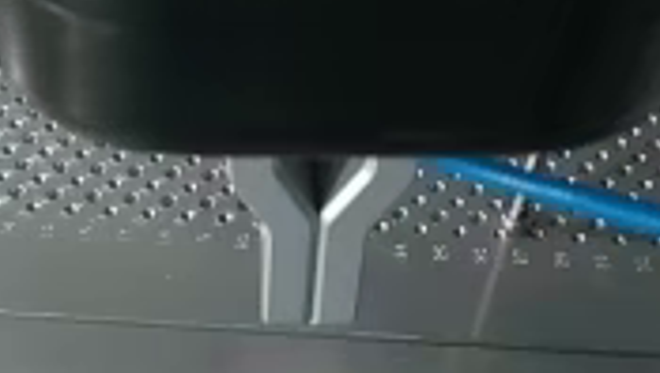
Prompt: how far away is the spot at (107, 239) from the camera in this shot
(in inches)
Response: 22.4 in

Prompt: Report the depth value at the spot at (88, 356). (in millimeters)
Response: 521 mm

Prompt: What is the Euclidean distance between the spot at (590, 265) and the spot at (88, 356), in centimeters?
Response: 25.3 cm

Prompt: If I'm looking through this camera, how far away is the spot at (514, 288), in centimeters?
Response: 57.1 cm

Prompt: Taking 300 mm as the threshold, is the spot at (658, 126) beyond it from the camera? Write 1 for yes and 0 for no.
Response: 1

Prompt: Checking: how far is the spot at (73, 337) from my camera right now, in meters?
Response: 0.527 m

